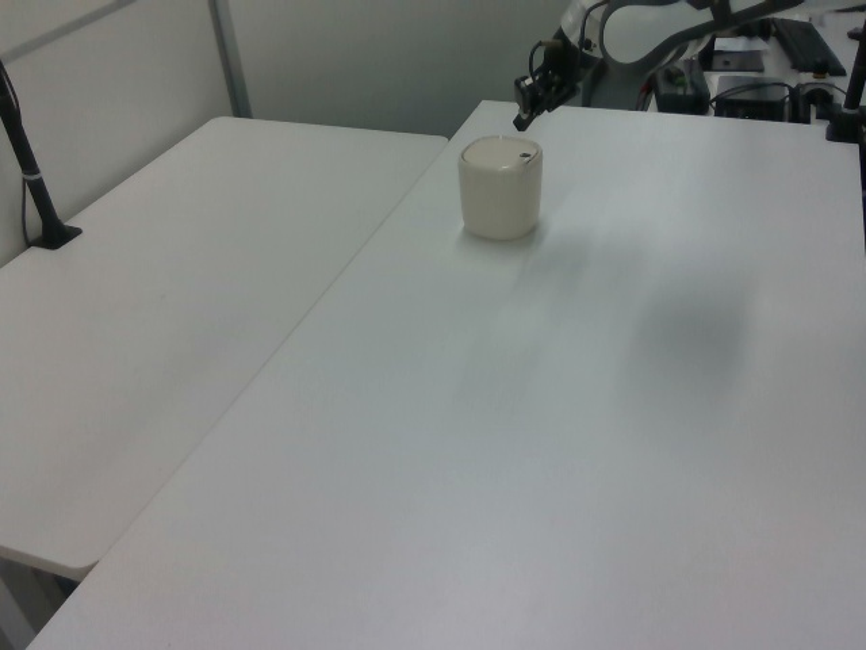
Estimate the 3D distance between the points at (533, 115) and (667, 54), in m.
0.314
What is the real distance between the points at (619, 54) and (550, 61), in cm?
18.9
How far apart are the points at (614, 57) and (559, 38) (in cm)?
17.1
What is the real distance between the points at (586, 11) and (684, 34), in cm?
18.7
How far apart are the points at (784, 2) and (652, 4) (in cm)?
14.7
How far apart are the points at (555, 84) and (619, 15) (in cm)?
23.3
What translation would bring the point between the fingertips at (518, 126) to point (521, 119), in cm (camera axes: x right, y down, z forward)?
0.1, -0.4, -2.7
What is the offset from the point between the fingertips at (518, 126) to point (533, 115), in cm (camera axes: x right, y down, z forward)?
2.0, -1.0, -2.7
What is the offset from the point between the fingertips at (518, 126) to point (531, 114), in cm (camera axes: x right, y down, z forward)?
1.5, -0.9, -4.0
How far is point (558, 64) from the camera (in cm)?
118.0
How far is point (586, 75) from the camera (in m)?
1.197
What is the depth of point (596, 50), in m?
1.145
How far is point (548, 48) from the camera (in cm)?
119.1
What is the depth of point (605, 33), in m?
1.020
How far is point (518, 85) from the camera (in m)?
1.211
